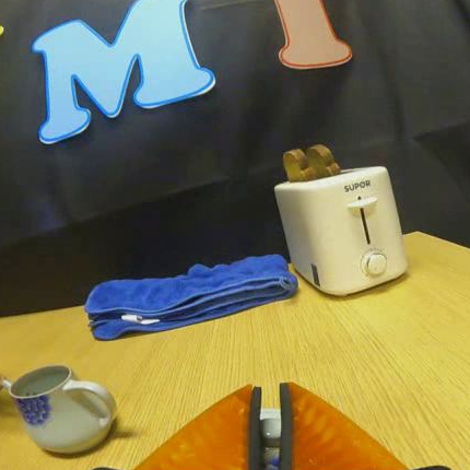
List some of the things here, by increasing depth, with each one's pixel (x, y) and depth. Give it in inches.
- white ceramic mug: [62, 413]; 7.3 in
- white toaster: [342, 231]; 16.9 in
- blue towel: [115, 308]; 19.7 in

